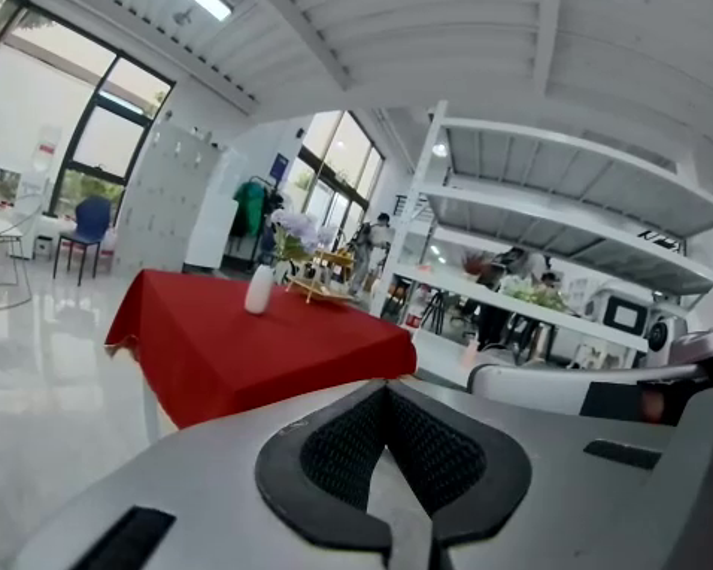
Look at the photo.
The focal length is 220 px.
[request] Estimate the distance from the camera to point (482,90). Roughly is fine. Answer in a sentence.
[reply] The camera depth at point (482,90) is 1.3 meters.
[request] How far away from the viewer does point (431,208) sit? Roughly is fine. Answer in a sentence.
[reply] In camera coordinates, point (431,208) has a depth of 1.2 meters.
[request] Which of these is closer to the viewer: point (187,206) or point (403,167)? Answer in a sentence.
[reply] Of point (187,206) and point (403,167), nearest the camera position is point (187,206).
[request] does point (375,373) exceed 0.45 meters in distance from the camera
[reply] yes
[request] How far from point (187,206) is point (375,373)? Roughly is fine. Answer in a sentence.
[reply] The actual distance between point (375,373) and point (187,206) is close to 3.0 meters.
